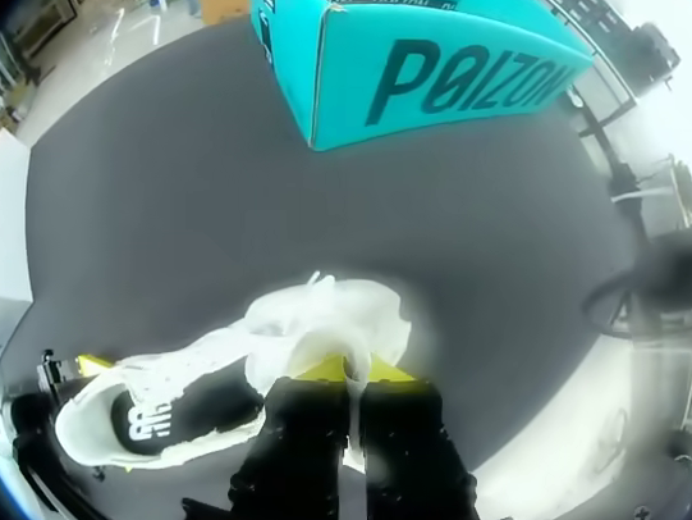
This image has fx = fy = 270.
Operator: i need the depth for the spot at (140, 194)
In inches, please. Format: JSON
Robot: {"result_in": 8.4}
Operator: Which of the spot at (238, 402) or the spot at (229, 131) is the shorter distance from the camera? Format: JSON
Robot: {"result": "spot at (238, 402)"}
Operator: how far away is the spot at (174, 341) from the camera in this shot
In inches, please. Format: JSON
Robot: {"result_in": 7.9}
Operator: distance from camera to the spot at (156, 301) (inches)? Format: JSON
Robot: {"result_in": 8.0}
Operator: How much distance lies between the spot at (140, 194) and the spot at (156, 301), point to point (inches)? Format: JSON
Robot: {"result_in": 4.4}
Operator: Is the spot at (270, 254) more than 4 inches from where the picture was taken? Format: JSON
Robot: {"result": true}
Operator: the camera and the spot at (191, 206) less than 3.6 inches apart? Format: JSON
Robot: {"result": false}
